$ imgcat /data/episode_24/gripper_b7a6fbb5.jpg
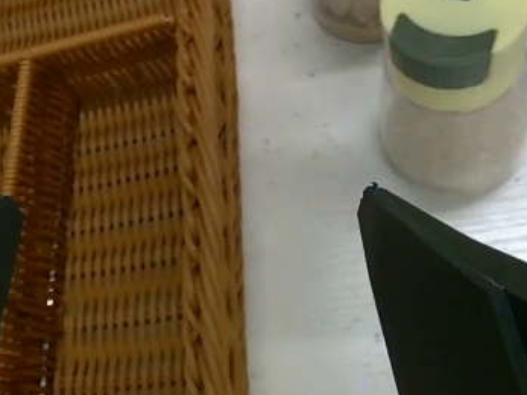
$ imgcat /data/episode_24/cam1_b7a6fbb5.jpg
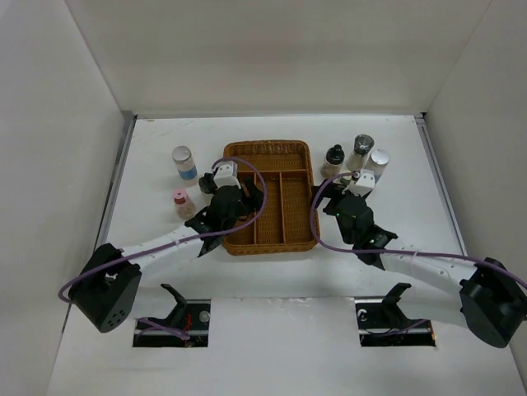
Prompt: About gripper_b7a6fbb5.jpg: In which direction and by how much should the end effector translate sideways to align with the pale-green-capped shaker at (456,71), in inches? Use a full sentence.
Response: With respect to the gripper tips, the lateral displacement of the pale-green-capped shaker at (456,71) is 3.3 inches right.

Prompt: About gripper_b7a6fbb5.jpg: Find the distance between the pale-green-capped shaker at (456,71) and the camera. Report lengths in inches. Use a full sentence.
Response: The estimated depth of the pale-green-capped shaker at (456,71) from the camera is 7.4 inches.

